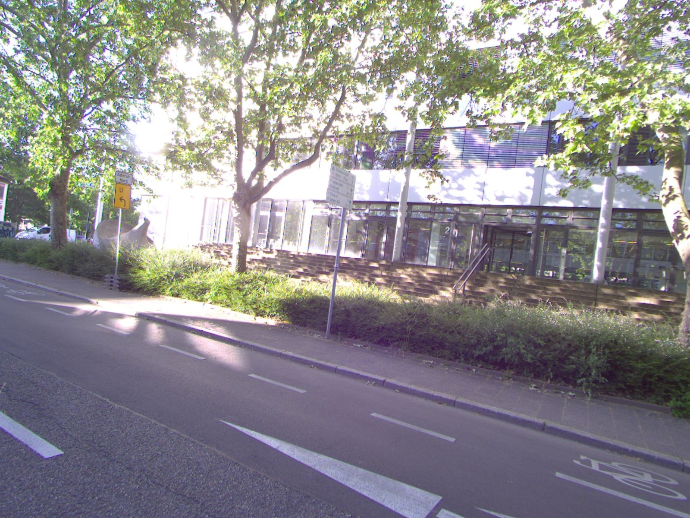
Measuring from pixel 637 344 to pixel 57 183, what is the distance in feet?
62.7

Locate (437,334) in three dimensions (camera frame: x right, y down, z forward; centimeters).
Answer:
(183, 143, 846)

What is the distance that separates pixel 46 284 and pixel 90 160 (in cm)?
988

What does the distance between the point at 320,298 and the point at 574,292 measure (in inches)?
363

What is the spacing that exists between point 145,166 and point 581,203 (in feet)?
64.1

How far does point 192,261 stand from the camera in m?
13.1

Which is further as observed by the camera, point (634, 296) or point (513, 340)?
point (634, 296)

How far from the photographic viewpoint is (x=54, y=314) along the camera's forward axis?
8347 mm

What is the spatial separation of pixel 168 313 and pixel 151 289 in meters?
2.69

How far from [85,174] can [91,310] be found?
1166 cm

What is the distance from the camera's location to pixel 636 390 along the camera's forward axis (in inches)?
272

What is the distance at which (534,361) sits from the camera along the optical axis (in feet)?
24.2

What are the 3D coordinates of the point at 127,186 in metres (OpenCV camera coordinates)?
(-6.78, -2.17, 13.07)

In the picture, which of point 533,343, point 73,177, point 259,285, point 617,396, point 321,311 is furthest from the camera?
point 73,177

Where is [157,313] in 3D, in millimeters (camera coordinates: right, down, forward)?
(-4410, 1229, 9799)

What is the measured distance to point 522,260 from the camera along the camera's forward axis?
52.6m

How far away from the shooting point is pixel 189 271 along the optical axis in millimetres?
13048

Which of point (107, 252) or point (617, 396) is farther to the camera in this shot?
point (107, 252)

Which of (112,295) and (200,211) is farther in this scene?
(200,211)

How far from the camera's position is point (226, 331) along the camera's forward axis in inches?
344

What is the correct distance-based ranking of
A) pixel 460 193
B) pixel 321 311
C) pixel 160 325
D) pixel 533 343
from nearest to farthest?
pixel 533 343
pixel 160 325
pixel 321 311
pixel 460 193

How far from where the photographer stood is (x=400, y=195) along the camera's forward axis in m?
18.6

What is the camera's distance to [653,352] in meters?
6.74
